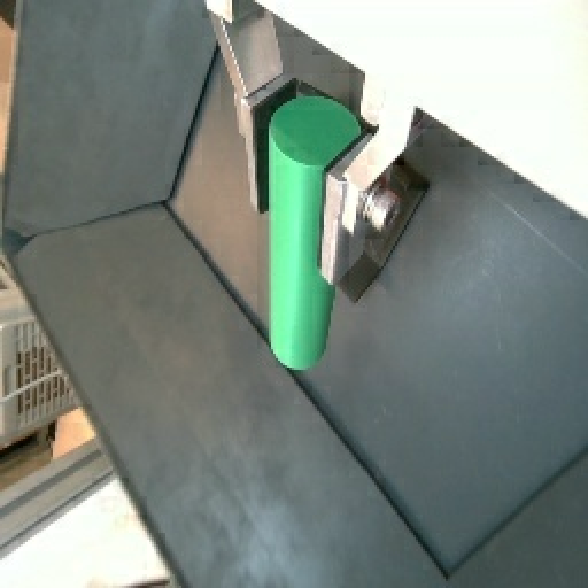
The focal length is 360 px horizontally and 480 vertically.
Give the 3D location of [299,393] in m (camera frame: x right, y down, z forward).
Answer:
(0.015, 0.091, 0.434)

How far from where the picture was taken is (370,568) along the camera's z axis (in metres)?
0.374

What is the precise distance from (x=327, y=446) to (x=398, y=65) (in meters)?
0.384

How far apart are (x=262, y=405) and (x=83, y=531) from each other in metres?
0.260

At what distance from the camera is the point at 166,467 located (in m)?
0.416

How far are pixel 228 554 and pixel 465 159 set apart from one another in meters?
0.382

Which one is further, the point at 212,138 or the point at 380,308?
the point at 212,138

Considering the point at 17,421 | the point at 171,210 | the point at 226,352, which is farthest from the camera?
the point at 17,421

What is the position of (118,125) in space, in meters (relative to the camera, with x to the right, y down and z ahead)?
(-0.224, -0.168, 0.471)

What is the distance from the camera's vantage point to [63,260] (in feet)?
1.684

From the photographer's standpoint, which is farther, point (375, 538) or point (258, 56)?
point (375, 538)

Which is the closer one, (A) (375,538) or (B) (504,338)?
(B) (504,338)

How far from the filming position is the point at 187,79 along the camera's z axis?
453 mm

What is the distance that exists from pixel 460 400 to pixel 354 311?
12.4cm

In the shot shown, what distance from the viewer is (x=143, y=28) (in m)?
0.424

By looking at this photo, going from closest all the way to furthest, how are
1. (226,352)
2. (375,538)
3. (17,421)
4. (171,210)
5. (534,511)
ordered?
(534,511) < (375,538) < (226,352) < (171,210) < (17,421)

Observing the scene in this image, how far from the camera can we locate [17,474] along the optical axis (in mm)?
2504

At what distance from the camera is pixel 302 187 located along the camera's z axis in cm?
11.6

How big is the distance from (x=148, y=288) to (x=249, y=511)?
25.6cm

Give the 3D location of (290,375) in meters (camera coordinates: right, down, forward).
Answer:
(0.004, 0.076, 0.442)

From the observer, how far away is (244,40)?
0.385ft

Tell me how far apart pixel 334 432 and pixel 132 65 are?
417 millimetres

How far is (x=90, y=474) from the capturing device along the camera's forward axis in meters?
0.455
